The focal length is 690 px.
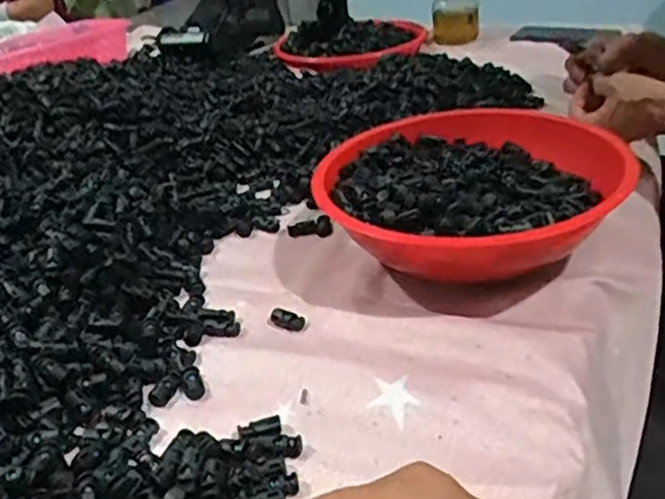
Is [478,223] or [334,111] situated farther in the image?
[334,111]

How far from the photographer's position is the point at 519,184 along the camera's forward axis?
0.56 m

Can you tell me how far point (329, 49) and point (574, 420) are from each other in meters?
0.76

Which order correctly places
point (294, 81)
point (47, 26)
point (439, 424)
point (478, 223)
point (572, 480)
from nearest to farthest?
1. point (572, 480)
2. point (439, 424)
3. point (478, 223)
4. point (294, 81)
5. point (47, 26)

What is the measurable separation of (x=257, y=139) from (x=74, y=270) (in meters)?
0.31

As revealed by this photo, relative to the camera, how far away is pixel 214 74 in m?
1.04

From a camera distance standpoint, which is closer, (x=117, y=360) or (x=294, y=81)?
(x=117, y=360)

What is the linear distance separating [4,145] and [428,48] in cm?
64.3

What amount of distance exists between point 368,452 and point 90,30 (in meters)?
1.05

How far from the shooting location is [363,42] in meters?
1.07

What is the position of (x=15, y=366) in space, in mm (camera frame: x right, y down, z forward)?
(-216, 80, 471)

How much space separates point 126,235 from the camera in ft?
1.90

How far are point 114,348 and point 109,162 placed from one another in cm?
24.6

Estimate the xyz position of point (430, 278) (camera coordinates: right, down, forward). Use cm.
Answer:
(7.4, 2.2, 52.0)

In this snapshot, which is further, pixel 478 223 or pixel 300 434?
pixel 478 223

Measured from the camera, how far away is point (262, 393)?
0.47 metres

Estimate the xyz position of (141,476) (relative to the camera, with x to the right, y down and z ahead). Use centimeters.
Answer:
(-10.9, 12.9, 39.3)

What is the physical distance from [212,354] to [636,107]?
1.443ft

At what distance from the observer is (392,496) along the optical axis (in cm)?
21.8

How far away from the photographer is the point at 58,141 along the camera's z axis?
688 mm

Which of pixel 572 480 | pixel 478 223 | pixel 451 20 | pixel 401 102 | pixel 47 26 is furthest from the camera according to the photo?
pixel 47 26

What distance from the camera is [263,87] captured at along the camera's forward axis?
92.6cm

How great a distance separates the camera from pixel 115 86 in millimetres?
824
